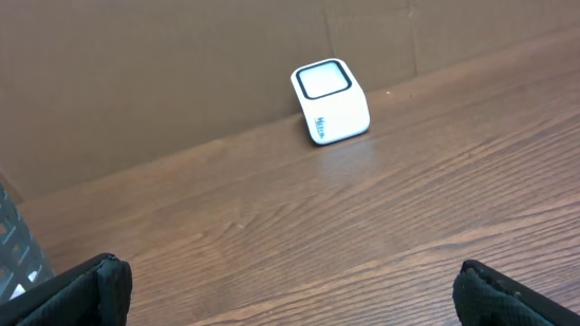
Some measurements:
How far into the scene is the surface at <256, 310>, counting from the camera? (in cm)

29.7

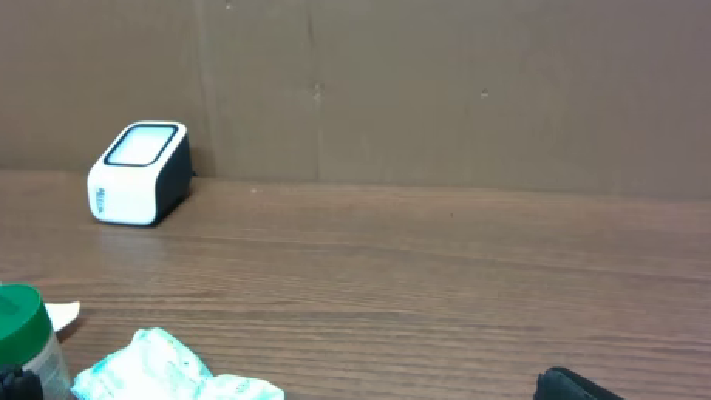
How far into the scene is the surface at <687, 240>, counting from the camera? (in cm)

51.1

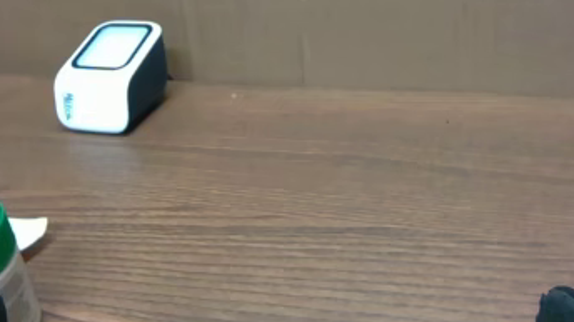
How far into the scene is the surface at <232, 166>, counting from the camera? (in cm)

50.1

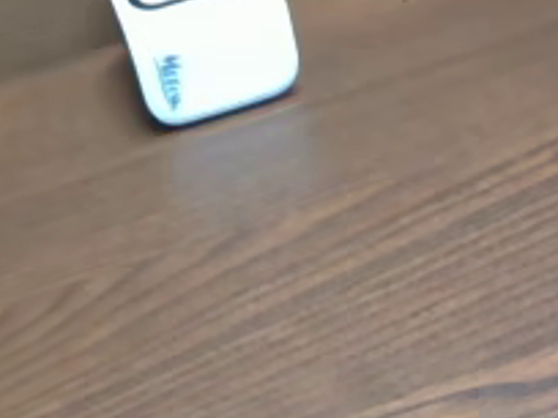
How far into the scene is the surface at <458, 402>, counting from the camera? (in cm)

32.2

